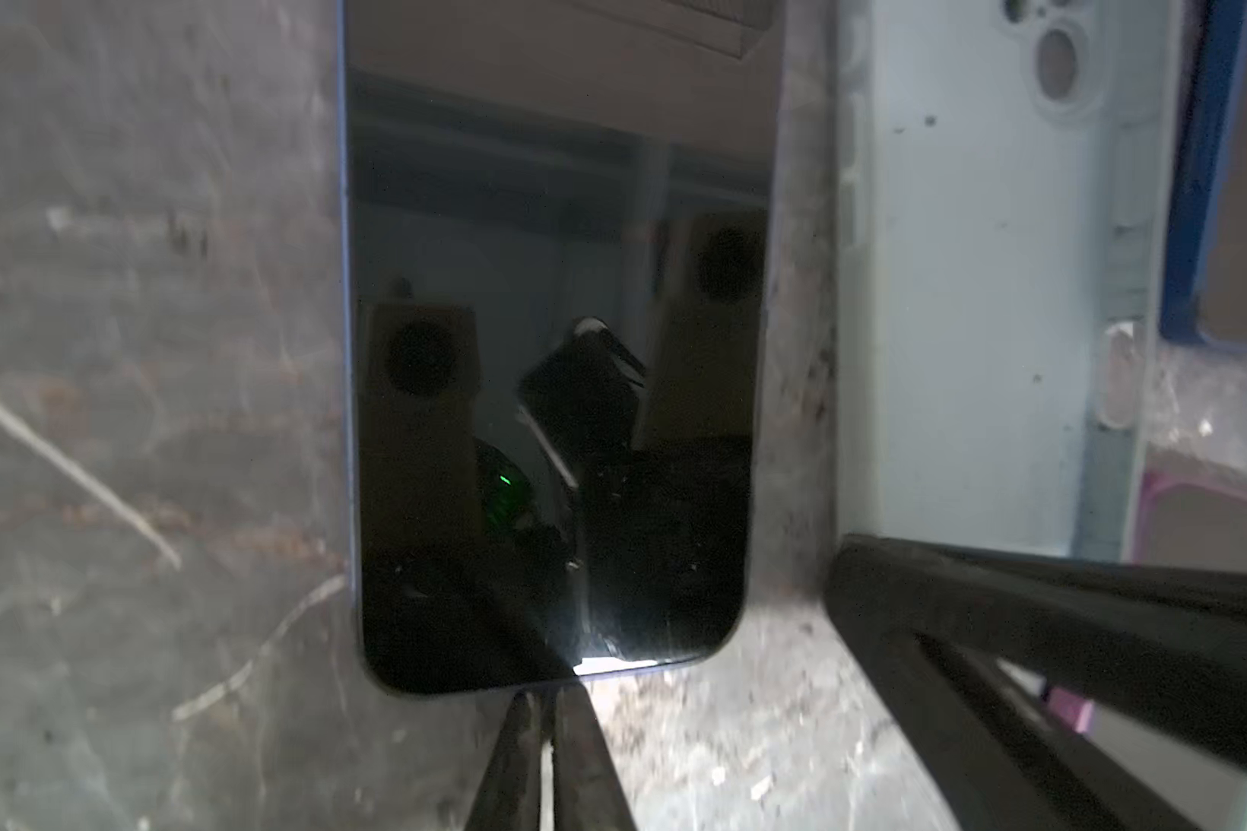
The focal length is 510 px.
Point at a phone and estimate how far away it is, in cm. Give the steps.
Location: (560, 137)
Opposite edges: (351, 347), (757, 347)
Size in pixels = 757 - 351 = 406 px
Real size ≈ 7.5 cm
Depth = focal length × real size / size in pixels = 510 × 7.5 / 406 = 9.4 cm
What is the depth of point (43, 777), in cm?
7.8
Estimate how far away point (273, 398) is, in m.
0.08
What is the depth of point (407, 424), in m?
0.09
